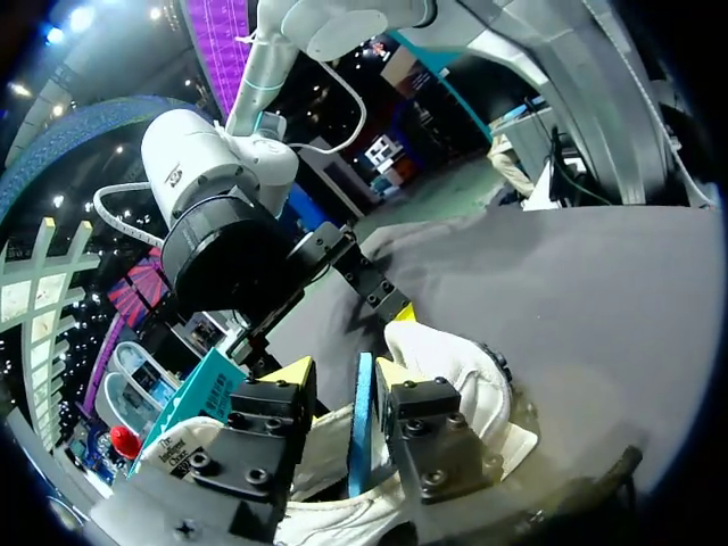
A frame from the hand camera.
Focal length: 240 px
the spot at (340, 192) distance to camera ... 5.89m
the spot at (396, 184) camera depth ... 5.52m
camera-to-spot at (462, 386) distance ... 0.10m
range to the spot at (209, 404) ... 0.37m
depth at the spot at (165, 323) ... 5.26m
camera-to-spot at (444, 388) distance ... 0.08m
